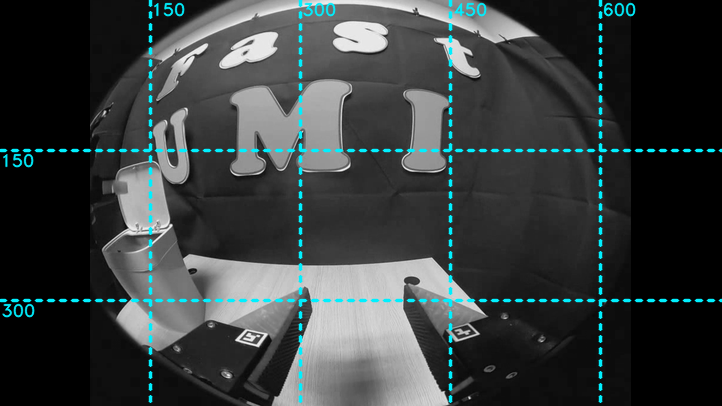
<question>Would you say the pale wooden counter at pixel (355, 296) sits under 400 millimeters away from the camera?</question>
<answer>No.</answer>
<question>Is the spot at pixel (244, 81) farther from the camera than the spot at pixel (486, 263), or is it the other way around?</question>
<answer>The spot at pixel (486, 263).</answer>
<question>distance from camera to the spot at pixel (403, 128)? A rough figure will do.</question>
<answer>About 504 millimeters.</answer>
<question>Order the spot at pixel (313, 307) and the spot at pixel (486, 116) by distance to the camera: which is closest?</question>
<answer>The spot at pixel (313, 307).</answer>
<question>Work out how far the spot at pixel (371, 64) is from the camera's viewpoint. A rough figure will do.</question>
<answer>About 429 millimeters.</answer>
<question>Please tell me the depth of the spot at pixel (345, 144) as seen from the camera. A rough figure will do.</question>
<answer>About 497 millimeters.</answer>
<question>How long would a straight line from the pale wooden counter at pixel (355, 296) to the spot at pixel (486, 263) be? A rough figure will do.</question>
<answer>About 610 millimeters.</answer>
